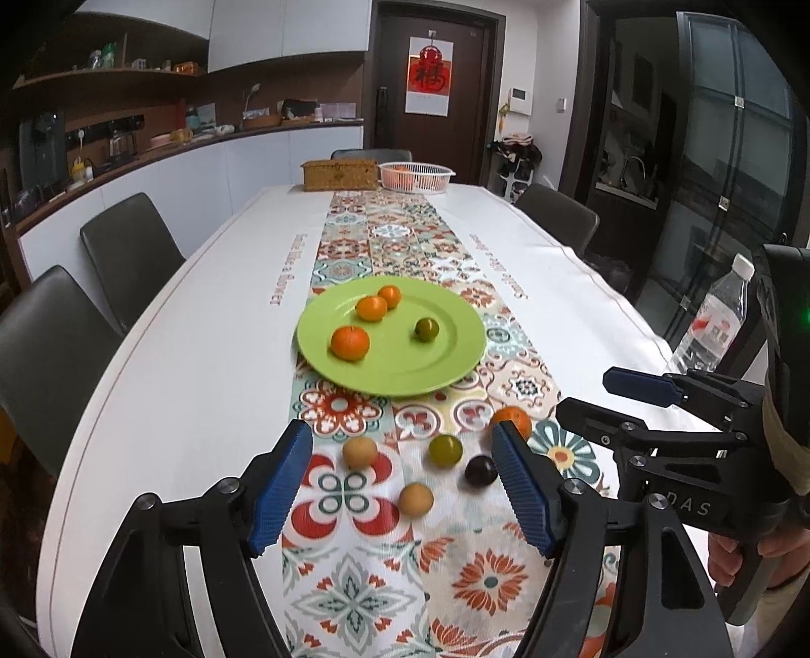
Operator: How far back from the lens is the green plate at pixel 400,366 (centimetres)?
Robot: 33.0
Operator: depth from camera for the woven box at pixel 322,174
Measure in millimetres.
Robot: 909
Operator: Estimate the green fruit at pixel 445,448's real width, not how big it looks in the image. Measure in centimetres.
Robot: 2.8
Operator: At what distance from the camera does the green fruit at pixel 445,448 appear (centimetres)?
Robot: 23.9
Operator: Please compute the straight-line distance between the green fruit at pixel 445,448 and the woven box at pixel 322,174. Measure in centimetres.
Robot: 98.0
